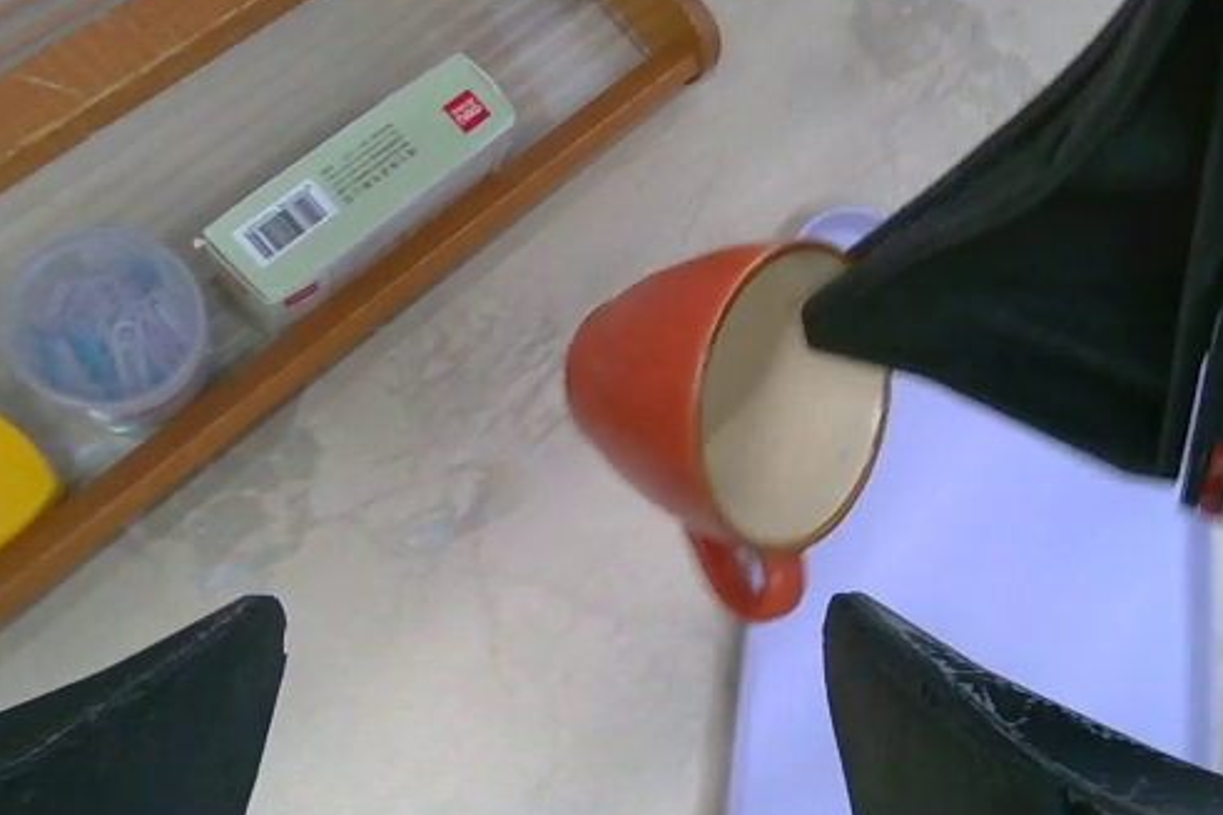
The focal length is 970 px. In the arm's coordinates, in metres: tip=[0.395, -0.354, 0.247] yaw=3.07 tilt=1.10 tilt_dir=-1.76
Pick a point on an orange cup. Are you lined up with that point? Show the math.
Orange cup: pixel (746, 429)
Spot straight below the gripper: (440, 669)
Error right in the image ≈ 0.051 m
Error up in the image ≈ 0.046 m
Image right, in the arm's axes = (cos(yaw), sin(yaw)) = (cos(3.07), sin(3.07)) = (-0.997, 0.072)
Image up, in the arm's axes = (-sin(yaw), cos(yaw)) = (-0.072, -0.997)
Move = error right × image right + error up × image up = 0.051 × (-0.997, 0.072) + 0.046 × (-0.072, -0.997) = (-0.054, -0.042) m
Target = tip + move = (0.395, -0.354) + (-0.054, -0.042) = (0.341, -0.396) m
Length of the move = √((-0.054)² + (-0.042)²) = 0.068 m
Lined up (within 0.02 m)? 0.068 ≥ 0.02, so no
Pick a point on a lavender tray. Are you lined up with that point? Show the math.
Lavender tray: pixel (1059, 569)
Spot straight below the gripper: (440, 669)
Error right in the image ≈ 0.270 m
Error up in the image ≈ 0.045 m
Image right, in the arm's axes = (cos(yaw), sin(yaw)) = (cos(3.07), sin(3.07)) = (-0.997, 0.072)
Image up, in the arm's axes = (-sin(yaw), cos(yaw)) = (-0.072, -0.997)
Move = error right × image right + error up × image up = 0.270 × (-0.997, 0.072) + 0.045 × (-0.072, -0.997) = (-0.272, -0.025) m
Target = tip + move = (0.395, -0.354) + (-0.272, -0.025) = (0.123, -0.379) m
Length of the move = √((-0.272)² + (-0.025)²) = 0.273 m
Lined up (within 0.02 m)? 0.273 ≥ 0.02, so no
